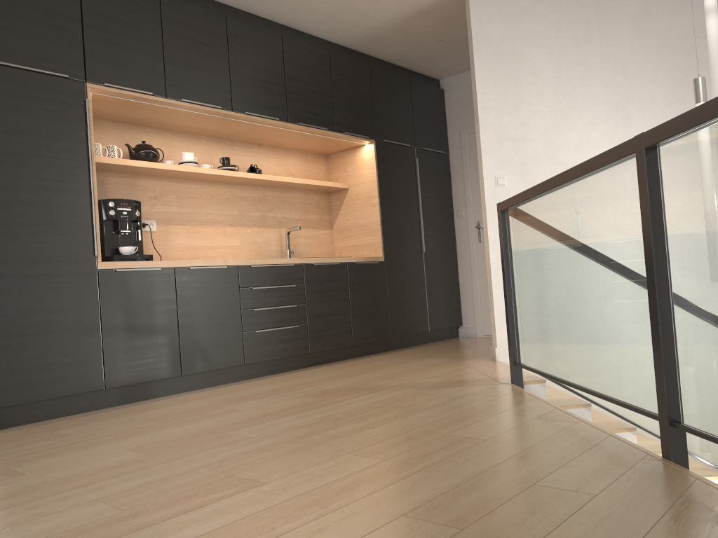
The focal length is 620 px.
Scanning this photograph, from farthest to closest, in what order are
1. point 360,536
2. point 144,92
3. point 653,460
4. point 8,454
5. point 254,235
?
1. point 254,235
2. point 144,92
3. point 8,454
4. point 653,460
5. point 360,536

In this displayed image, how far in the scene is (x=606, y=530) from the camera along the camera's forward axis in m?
1.41

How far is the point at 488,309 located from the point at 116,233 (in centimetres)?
373

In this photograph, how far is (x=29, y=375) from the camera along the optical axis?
10.7ft

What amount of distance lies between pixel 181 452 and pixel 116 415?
3.59 feet

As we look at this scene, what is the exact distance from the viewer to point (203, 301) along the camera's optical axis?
4.10 meters

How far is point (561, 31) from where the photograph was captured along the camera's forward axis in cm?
450

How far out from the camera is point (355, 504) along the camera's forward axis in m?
1.71

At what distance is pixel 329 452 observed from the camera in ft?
7.45

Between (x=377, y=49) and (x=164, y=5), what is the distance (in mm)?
2094

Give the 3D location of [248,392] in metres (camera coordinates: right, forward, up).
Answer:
(-0.67, 3.80, -0.76)

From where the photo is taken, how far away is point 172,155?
4686 mm

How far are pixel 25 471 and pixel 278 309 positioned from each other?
2.39 metres

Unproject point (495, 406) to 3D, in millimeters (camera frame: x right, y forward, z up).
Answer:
(626, 2853, -632)

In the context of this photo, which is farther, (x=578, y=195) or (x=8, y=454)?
(x=8, y=454)

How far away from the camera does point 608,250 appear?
2231 mm

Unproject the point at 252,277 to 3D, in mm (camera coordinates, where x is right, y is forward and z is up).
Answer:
(-759, 4415, -57)

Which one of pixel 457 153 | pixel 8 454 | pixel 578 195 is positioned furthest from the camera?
pixel 457 153

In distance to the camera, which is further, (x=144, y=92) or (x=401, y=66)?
(x=401, y=66)

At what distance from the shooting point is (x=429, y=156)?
620 centimetres

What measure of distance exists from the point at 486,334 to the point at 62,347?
4.07 m

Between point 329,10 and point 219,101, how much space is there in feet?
3.81

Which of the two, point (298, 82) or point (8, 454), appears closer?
point (8, 454)
